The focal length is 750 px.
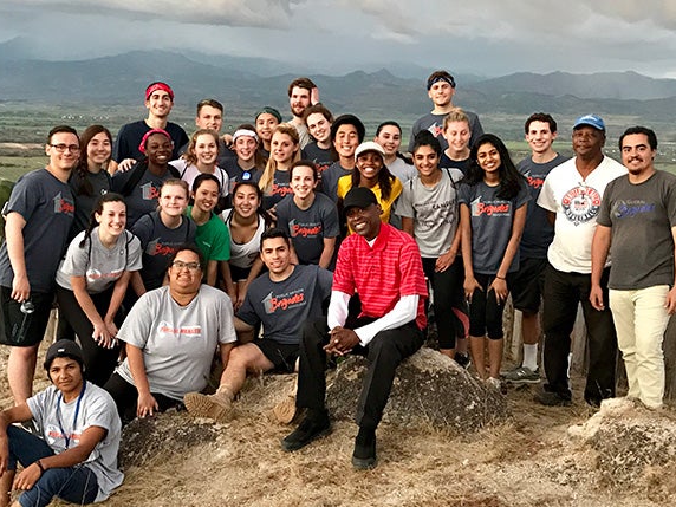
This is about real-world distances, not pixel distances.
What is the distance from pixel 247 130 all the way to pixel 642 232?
3956mm

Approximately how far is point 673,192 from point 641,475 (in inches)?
84.6

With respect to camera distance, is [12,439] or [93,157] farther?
[93,157]

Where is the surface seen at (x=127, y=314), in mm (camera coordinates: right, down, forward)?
(-1904, 555, 6737)

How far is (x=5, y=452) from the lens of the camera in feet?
16.5

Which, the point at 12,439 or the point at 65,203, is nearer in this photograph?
the point at 12,439

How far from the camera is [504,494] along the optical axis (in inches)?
188

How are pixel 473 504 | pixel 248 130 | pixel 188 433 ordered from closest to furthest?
pixel 473 504 < pixel 188 433 < pixel 248 130

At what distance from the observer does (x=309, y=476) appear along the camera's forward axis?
17.1 ft

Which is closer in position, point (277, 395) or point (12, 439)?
point (12, 439)

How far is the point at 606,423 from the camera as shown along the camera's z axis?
5271mm

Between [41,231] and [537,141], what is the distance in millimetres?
4545

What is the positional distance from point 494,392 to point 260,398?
6.54ft

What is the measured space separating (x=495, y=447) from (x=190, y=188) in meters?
3.67

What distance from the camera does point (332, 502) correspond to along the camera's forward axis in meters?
4.87

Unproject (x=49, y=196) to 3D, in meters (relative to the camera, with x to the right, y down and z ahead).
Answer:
(-2.44, -0.48, 6.31)

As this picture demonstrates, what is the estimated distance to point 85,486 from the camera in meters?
5.30

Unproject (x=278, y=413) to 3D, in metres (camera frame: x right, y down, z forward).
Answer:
(-0.48, 1.28, 5.98)

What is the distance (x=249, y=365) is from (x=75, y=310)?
1.59 metres

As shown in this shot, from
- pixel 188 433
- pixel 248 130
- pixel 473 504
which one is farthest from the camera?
pixel 248 130

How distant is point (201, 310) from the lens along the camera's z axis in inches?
247

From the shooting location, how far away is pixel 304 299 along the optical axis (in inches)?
264

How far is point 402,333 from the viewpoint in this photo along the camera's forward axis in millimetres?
5377
